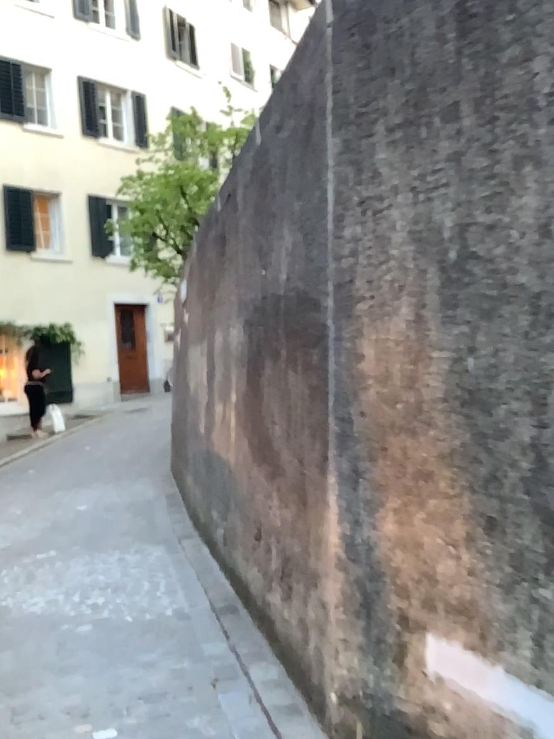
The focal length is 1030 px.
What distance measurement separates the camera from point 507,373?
2731 millimetres

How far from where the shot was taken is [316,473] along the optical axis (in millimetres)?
3973

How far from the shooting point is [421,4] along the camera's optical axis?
3178mm

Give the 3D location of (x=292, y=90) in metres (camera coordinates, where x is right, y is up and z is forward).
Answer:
(0.07, 1.33, 4.83)

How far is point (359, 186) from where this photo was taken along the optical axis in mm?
3637

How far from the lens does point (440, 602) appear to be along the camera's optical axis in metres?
3.02

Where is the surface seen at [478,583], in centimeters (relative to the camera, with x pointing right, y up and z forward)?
(55, -58, 283)

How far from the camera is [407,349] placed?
3.26 meters

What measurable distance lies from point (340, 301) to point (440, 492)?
0.95 m

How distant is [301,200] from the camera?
4.42 m

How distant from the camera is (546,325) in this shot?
2.57 m

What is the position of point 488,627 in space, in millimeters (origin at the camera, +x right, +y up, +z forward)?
(561, -679, 2780)

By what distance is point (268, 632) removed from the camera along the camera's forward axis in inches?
195
